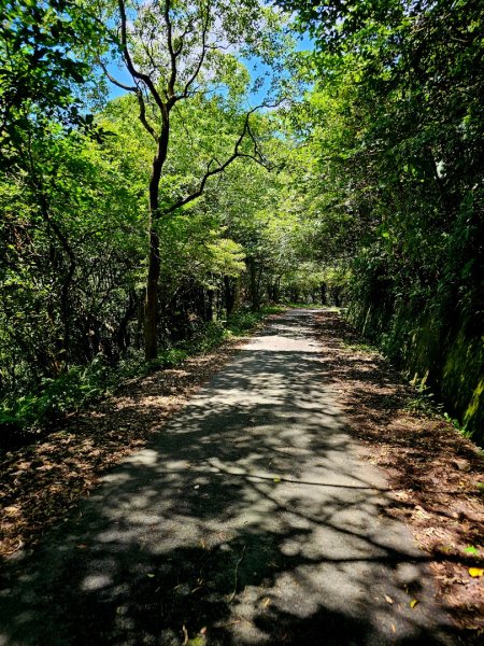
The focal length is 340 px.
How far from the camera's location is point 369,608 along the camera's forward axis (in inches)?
92.0

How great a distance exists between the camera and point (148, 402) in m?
6.93

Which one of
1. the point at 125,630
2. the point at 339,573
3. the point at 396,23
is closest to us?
the point at 125,630

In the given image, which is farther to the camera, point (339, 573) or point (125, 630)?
point (339, 573)

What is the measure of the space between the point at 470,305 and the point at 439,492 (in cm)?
333

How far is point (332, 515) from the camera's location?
3324 millimetres

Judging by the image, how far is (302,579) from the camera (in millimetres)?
2582

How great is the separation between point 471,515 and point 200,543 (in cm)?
255

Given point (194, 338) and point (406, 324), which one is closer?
point (406, 324)

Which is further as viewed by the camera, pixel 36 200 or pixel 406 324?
pixel 406 324

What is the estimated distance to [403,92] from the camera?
213 inches

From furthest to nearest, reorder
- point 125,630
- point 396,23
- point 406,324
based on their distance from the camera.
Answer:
point 406,324, point 396,23, point 125,630

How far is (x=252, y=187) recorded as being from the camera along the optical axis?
1848 cm

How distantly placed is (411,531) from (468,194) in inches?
184

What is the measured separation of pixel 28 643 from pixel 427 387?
676 cm

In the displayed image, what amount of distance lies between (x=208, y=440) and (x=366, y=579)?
2.86 meters

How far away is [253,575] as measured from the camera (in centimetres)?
263

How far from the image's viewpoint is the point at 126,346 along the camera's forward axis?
1869 centimetres

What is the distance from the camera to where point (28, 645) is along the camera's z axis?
2.13m

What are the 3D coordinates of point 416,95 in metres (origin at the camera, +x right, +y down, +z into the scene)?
(2.75, -3.58, 5.42)

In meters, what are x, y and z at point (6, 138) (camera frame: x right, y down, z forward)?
(-2.96, -2.32, 4.34)

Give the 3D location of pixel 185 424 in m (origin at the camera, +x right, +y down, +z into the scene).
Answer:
(-0.94, 1.69, 5.75)

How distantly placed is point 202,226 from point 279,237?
7718mm
